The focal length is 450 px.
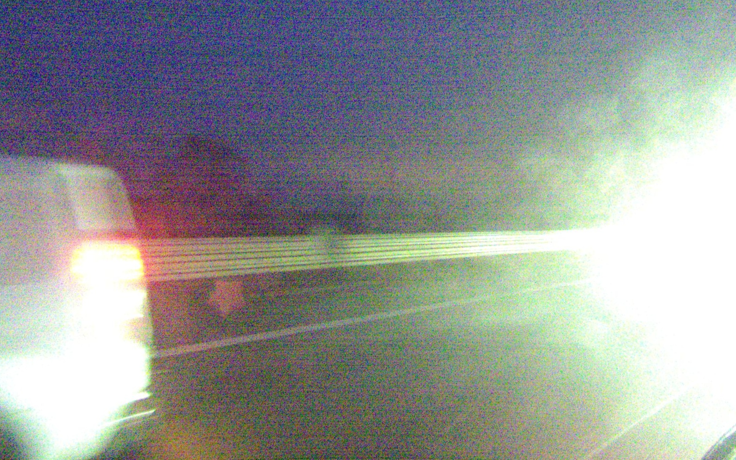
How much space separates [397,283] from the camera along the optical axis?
10.8m

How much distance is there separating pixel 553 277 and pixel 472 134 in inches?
392

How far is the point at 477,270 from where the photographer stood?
1313 centimetres

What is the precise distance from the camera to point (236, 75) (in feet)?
8.25

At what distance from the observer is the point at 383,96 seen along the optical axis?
225 centimetres

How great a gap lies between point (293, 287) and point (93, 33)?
7.72 metres

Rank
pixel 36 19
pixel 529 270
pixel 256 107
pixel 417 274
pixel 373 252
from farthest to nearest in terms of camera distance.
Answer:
1. pixel 529 270
2. pixel 417 274
3. pixel 373 252
4. pixel 256 107
5. pixel 36 19

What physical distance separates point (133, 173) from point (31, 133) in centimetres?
47

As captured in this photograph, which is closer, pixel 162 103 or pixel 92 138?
pixel 92 138

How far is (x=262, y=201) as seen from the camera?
188 feet

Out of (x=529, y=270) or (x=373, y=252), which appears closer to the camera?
(x=373, y=252)

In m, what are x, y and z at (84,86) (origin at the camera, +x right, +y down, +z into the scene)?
(-1.39, -0.67, 2.20)

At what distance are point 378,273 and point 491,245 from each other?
4.50 metres

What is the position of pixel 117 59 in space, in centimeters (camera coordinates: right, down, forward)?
(-125, -82, 225)

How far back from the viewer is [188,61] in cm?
238

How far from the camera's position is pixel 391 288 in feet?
32.7

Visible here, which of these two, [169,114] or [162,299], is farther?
[162,299]

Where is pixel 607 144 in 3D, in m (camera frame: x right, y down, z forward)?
(1.29, -0.44, 2.43)

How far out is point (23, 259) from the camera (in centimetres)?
207

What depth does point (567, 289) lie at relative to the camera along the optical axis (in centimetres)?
963

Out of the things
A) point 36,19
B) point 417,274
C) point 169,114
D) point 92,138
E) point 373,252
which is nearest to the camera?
point 36,19

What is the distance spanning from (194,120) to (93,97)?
1.63ft

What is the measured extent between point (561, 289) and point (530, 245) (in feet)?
21.1
